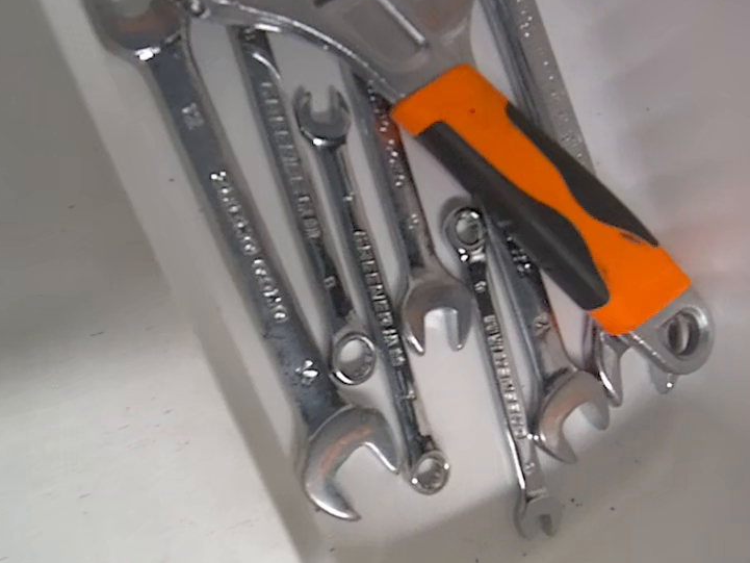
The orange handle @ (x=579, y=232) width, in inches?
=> I'd estimate 0.9 in.
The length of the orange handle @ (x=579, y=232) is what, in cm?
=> I'd put the orange handle @ (x=579, y=232) at 8.8 cm.
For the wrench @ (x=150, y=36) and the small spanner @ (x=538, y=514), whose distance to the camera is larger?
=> The small spanner is the farther one.
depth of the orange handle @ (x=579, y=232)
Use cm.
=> Estimated at 18.6 cm.
